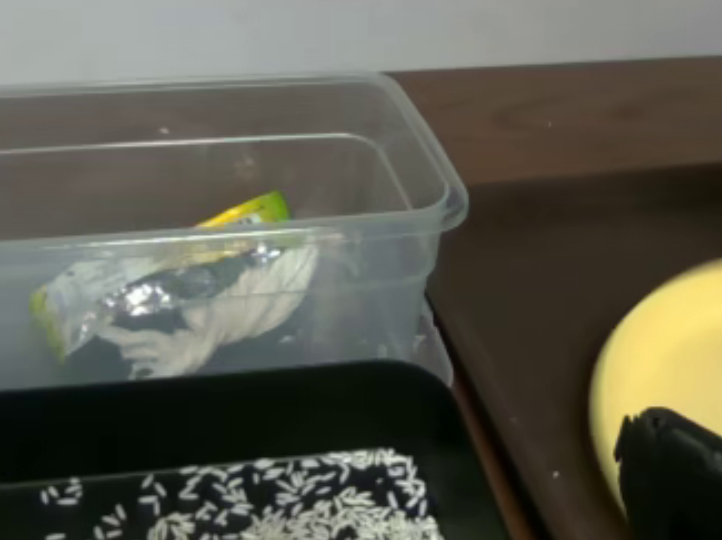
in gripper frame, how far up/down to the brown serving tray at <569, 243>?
down by 5.1 inches

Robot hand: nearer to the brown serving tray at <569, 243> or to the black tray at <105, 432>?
the black tray

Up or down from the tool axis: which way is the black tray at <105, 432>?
down

